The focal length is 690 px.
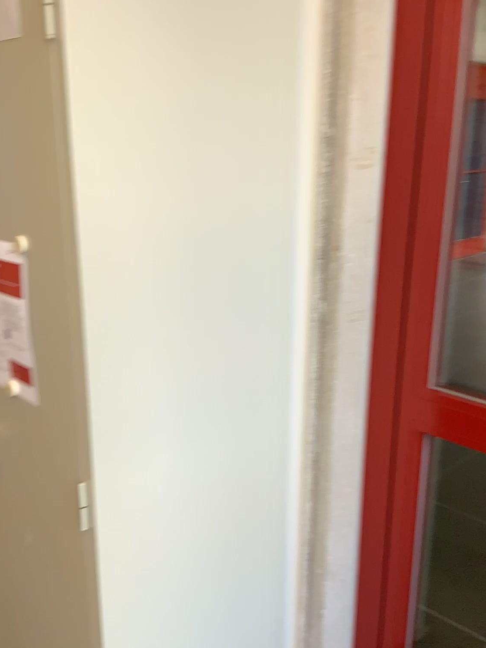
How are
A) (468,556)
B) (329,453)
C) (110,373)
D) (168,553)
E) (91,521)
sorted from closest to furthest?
(110,373)
(91,521)
(168,553)
(329,453)
(468,556)

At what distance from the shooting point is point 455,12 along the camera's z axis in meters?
1.17

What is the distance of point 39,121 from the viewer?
41.0 inches

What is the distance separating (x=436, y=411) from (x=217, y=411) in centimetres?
43

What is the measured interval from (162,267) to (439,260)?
1.72ft

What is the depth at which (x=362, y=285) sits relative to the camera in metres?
1.39

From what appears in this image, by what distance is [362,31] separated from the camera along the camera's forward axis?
127 centimetres

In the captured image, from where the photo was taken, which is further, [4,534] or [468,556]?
[468,556]

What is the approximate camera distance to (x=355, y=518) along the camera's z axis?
4.97ft

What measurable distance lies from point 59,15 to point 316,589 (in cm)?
128

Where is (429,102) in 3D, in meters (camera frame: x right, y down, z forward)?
(0.34, -0.40, 1.23)

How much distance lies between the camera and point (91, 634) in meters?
1.37

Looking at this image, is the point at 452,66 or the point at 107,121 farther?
the point at 452,66

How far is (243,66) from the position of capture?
1.21 m

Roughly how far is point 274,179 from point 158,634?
3.07 ft

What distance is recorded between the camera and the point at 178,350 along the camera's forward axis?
126 centimetres

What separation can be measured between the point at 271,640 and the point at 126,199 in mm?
1162

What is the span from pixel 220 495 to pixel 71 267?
0.60 m

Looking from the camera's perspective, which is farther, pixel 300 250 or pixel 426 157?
pixel 300 250

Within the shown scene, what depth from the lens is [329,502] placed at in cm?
151

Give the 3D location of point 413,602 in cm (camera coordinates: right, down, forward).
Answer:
(40, 65, 159)

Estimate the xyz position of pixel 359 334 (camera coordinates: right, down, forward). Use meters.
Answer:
(0.24, 0.02, 1.42)

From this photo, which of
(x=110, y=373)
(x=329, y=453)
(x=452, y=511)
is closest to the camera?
(x=110, y=373)
